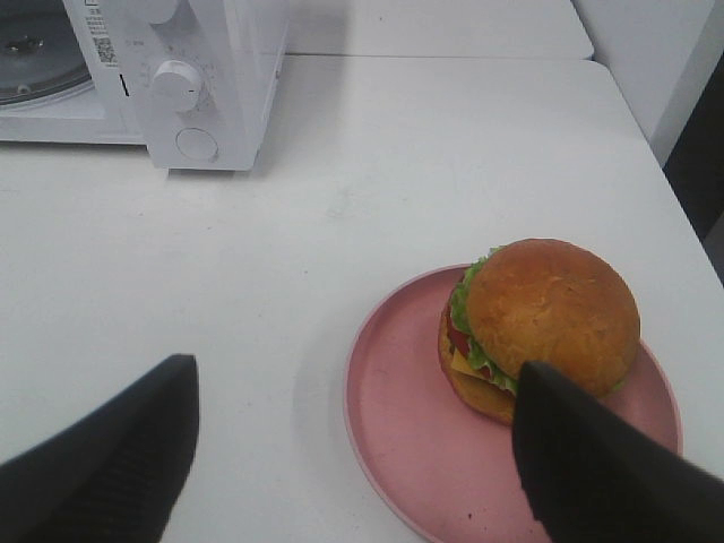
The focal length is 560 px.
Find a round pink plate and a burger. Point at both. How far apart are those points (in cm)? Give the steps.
Round pink plate: pixel (407, 420), depth ~ 36.9 cm
Burger: pixel (543, 324), depth ~ 31.0 cm
Difference in the image plane ~ 9.9 cm
Depth difference = 36.9 - 31.0 = 5.9 cm
Distance = sqrt(difference in the image plane**2 + depth difference**2) = sqrt(9.9**2 + 5.9**2) = 11.5 cm
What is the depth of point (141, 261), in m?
0.473
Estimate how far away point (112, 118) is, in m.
0.490
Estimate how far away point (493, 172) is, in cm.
54.9
